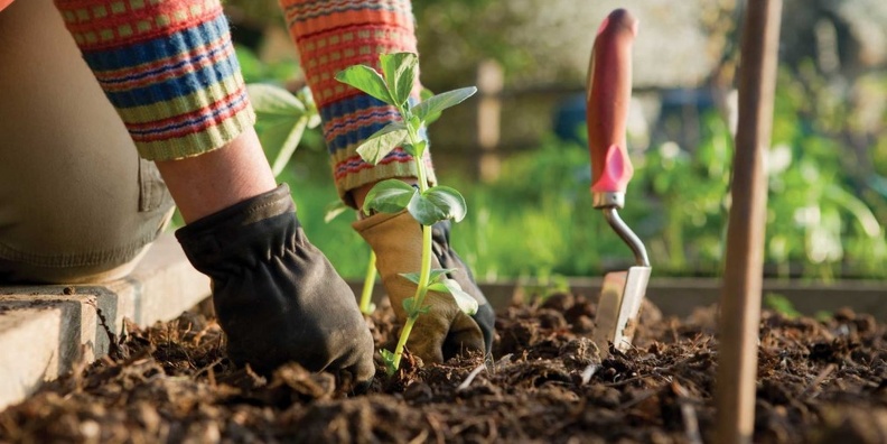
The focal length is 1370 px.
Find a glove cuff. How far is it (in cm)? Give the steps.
Pixel: (241, 232)
Opposite edges: (185, 253), (295, 210)
Size in the image = sqrt((295 - 185)^2 + (253 - 210)^2) = 118 px
Real size: about 8.0 cm
Distance from the camera = focal length * real size / size in the image = 1370 * 8.0 / 118 = 92.9 cm
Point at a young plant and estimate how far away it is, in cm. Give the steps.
Pixel: (399, 190)
Opposite edges: (394, 55), (399, 367)
Size in the image = sqrt((399 - 394)^2 + (367 - 55)^2) = 312 px
Real size: about 22.2 cm
Distance from the camera = focal length * real size / size in the image = 1370 * 22.2 / 312 = 97.5 cm
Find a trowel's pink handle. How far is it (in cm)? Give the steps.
Pixel: (610, 101)
Opposite edges: (606, 191), (617, 9)
Size in the image = sqrt((617 - 606)^2 + (191 - 9)^2) = 182 px
Real size: about 14.8 cm
Distance from the camera = focal length * real size / size in the image = 1370 * 14.8 / 182 = 111.4 cm
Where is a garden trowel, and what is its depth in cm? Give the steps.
Pixel: (613, 174)
Opposite edges: (609, 16), (619, 349)
Size in the image = sqrt((619 - 609)^2 + (349 - 16)^2) = 333 px
Real size: about 27.2 cm
Distance from the camera = focal length * real size / size in the image = 1370 * 27.2 / 333 = 111.9 cm
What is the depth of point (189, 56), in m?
0.912
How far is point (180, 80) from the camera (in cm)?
91.1
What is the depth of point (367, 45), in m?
1.114
